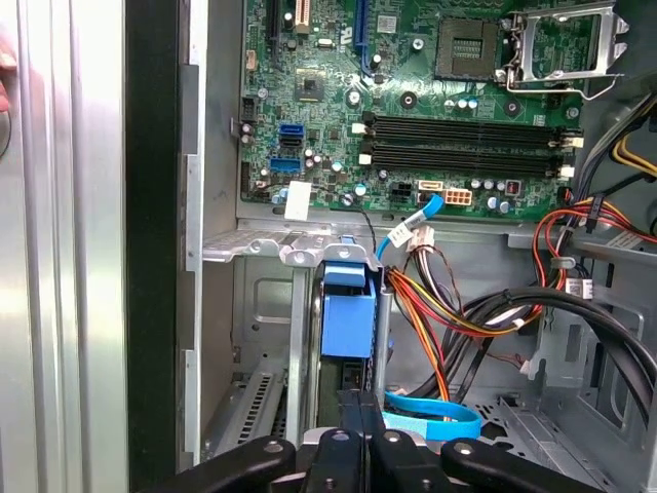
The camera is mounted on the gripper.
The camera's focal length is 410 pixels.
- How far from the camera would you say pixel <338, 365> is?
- It's about 17.5 centimeters away.
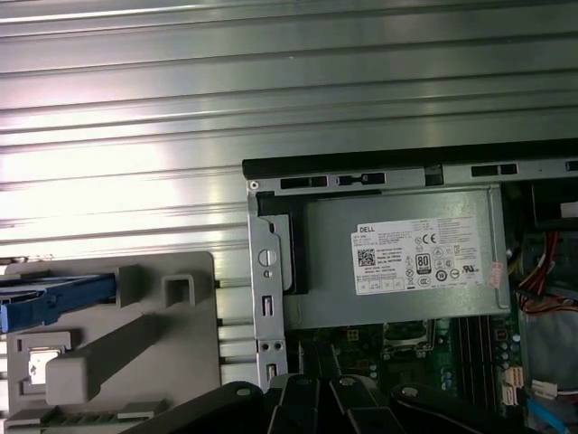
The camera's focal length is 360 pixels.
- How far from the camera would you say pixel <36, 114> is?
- It's about 38.2 centimeters away.
